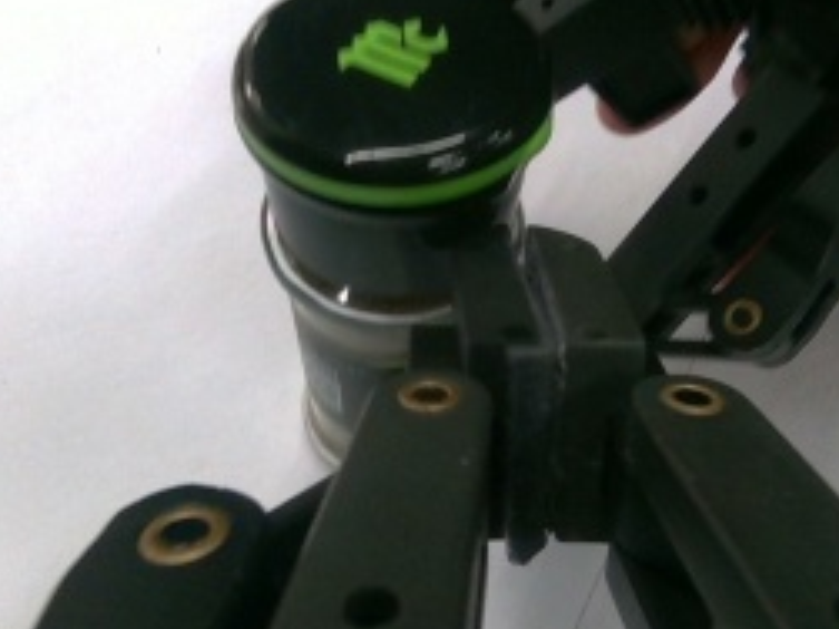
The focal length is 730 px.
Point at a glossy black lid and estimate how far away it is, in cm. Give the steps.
Pixel: (389, 88)
Edges: (235, 90), (549, 90)
Size in pixels = 549 - 235 = 314 px
Actual size ≈ 3.8 cm
Distance = focal length * actual size / size in pixels = 730 * 3.8 / 314 = 8.8 cm
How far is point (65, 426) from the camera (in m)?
0.173
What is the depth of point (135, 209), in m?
0.206
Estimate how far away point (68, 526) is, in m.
0.162
